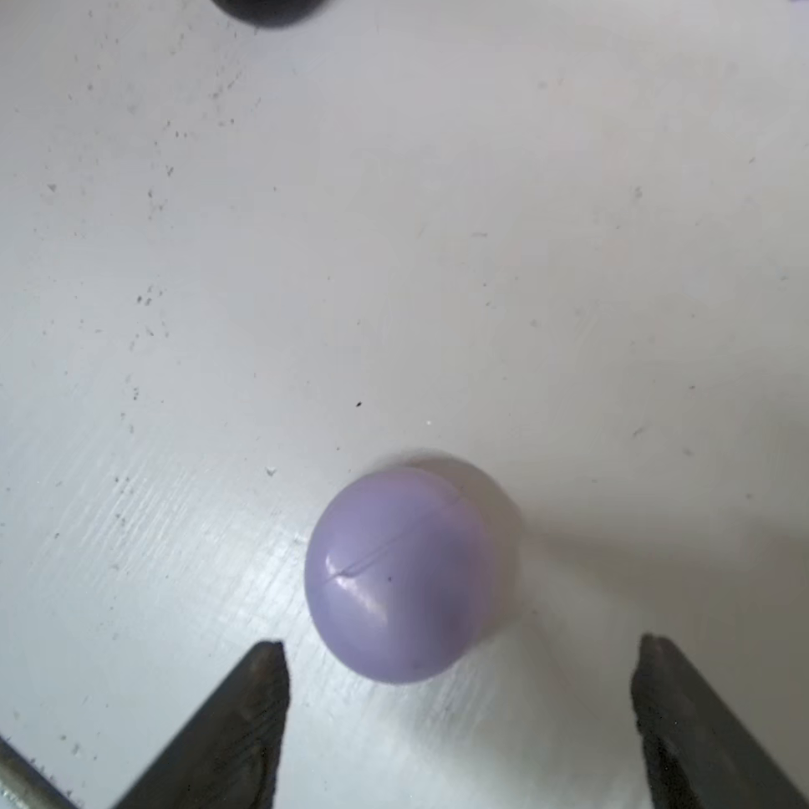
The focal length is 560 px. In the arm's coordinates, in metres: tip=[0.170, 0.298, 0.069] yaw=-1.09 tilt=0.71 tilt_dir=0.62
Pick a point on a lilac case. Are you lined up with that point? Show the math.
Lilac case: at (402, 576)
Where the gripper would land if lowered straight down: (476, 617)
Error right in the image ≈ -0.018 m
Error up in the image ≈ 0.009 m
Image right, in the arm's axes = (cos(yaw), sin(yaw)) = (cos(-1.09), sin(-1.09)) = (0.462, -0.887)
Image up, in the arm's axes = (-sin(yaw), cos(yaw)) = (0.887, 0.462)
Move = error right × image right + error up × image up = -0.018 × (0.462, -0.887) + 0.009 × (0.887, 0.462) = (0.000, 0.020) m
Target = tip + move = (0.170, 0.298) + (0.000, 0.020) = (0.170, 0.318) m
Length of the move = √(0.000² + 0.020²) = 0.02000 m
Lined up (within 0.02 m)? 0.02000 ≥ 0.02, so no
